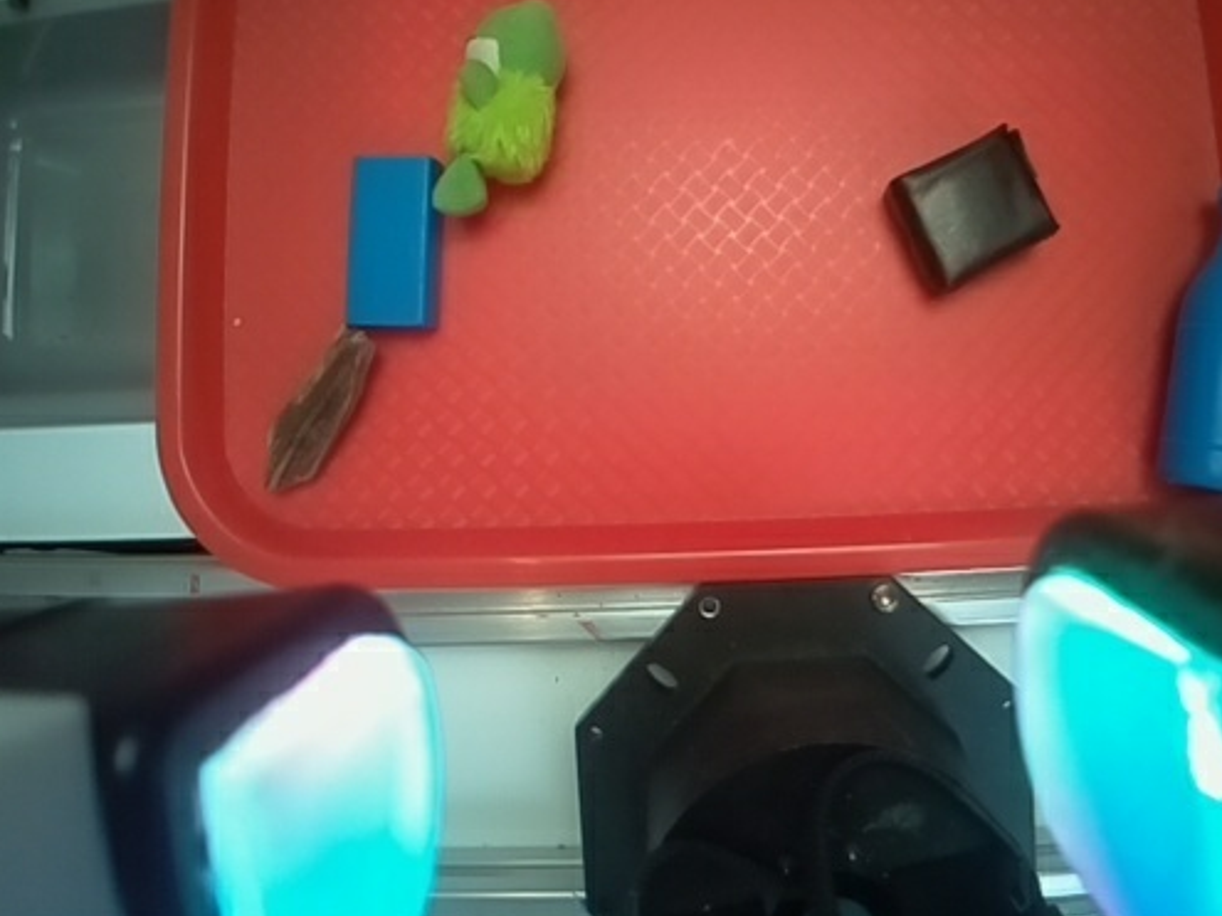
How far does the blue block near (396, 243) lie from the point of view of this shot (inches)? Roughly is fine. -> 11 inches
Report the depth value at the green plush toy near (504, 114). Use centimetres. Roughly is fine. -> 27 centimetres
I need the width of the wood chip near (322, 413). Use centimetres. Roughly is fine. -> 2 centimetres
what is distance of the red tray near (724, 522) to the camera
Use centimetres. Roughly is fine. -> 29 centimetres
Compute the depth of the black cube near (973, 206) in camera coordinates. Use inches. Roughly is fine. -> 11 inches
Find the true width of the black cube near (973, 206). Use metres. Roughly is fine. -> 0.05 metres
